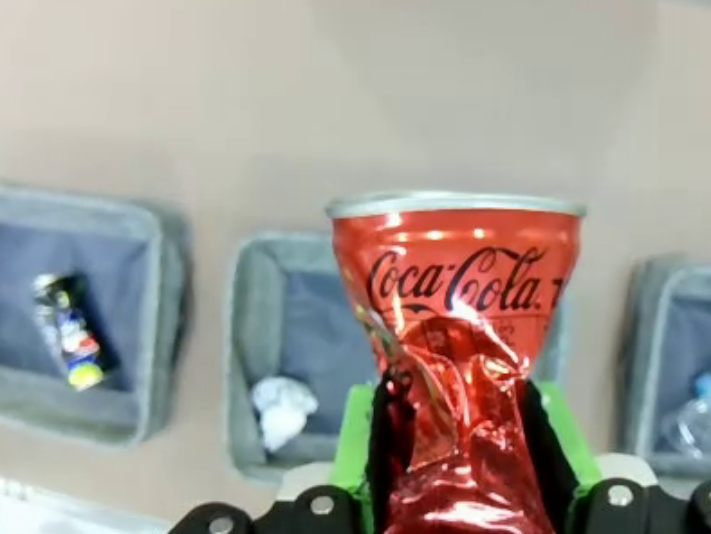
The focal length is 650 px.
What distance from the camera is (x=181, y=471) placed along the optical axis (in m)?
0.645

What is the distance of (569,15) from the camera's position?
59.3 cm

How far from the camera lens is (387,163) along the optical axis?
0.615 metres

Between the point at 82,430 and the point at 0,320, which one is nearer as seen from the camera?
the point at 82,430

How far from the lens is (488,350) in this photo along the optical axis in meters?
0.126

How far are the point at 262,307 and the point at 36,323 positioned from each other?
0.839 feet

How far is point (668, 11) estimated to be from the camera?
0.583 m

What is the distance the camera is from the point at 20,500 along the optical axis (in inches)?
32.27

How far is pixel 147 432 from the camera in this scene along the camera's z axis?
567 millimetres

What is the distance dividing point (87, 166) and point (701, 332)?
641mm

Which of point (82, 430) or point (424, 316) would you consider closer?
point (424, 316)

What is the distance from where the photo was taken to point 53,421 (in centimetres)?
59.9

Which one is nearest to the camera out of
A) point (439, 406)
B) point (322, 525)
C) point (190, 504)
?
point (322, 525)

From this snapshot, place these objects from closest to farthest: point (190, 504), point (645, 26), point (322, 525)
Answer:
point (322, 525) < point (645, 26) < point (190, 504)

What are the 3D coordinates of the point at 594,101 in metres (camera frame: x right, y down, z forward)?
(0.228, -0.160, 0.595)

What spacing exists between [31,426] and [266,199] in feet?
1.048

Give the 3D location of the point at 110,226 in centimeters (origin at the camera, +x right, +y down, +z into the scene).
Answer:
(-24.5, -3.9, 63.0)

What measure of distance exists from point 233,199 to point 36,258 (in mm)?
227

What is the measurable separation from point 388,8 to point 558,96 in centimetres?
18.6

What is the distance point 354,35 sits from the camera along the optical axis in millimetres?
613

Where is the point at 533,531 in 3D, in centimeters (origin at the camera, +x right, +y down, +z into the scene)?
(3.1, 4.8, 10.9)

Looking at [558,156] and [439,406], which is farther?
[558,156]

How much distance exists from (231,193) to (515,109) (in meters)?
0.283
